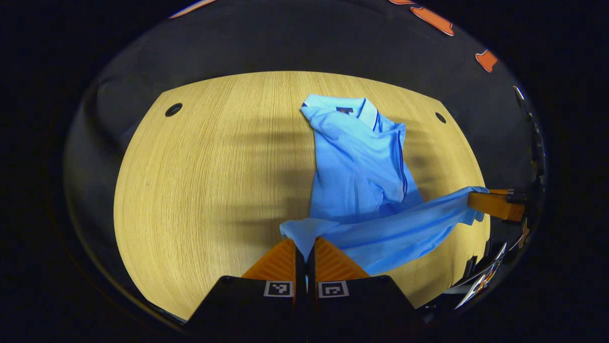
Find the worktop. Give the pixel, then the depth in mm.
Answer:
(210, 182), 230 mm

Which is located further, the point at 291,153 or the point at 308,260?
the point at 291,153

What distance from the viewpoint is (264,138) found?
0.906 ft

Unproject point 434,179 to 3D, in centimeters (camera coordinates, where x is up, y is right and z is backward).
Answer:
(-1.8, 29.1, -27.0)

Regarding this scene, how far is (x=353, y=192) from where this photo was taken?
0.23 m

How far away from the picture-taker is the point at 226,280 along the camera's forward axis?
0.203ft

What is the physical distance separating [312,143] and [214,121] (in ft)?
0.72

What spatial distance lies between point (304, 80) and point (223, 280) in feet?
1.56

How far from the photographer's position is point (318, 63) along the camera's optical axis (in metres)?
0.36

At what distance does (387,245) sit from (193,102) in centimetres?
54.5

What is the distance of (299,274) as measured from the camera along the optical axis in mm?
82

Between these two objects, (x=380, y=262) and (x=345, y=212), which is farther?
(x=345, y=212)

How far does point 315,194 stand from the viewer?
9.16 inches

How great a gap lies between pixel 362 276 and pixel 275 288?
54mm

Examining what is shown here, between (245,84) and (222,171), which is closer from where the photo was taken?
(222,171)

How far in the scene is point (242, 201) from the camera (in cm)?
22.1

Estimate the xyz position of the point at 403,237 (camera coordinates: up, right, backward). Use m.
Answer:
(-0.094, 0.125, -0.158)

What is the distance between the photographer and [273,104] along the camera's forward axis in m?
0.32
